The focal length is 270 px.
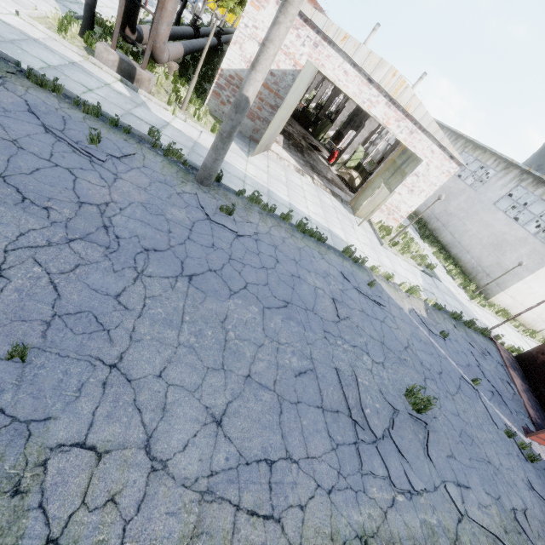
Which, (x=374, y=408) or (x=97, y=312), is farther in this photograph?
(x=374, y=408)

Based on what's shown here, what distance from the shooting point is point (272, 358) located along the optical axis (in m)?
5.09

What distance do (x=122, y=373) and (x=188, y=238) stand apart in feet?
10.5

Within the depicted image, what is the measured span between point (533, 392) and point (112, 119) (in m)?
19.0

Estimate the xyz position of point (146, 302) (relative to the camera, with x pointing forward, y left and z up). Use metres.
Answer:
(4.38, 2.03, -0.49)

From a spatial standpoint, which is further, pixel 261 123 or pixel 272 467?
pixel 261 123

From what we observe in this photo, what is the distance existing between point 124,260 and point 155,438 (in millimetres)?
2847

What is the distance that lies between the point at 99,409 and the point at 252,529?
2.29m

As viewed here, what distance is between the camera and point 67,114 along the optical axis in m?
6.44

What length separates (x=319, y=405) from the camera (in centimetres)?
500

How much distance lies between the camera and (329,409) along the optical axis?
5.08 metres

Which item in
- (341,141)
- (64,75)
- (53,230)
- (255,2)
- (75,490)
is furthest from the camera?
(341,141)

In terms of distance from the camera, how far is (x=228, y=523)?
10.3 ft

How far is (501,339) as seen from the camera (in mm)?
14539

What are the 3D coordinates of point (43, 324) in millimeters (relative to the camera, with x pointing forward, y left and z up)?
(3387, 2842, -651)

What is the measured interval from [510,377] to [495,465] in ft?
22.8

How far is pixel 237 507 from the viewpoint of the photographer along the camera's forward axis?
129 inches

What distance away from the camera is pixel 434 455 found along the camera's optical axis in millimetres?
5840

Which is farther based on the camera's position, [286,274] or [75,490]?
[286,274]

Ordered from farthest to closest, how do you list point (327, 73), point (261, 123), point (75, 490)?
point (261, 123) > point (327, 73) > point (75, 490)

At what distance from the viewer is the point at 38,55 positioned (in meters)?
7.42

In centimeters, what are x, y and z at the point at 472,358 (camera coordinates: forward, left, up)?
(1098, -805, -345)

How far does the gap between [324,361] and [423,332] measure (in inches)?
235
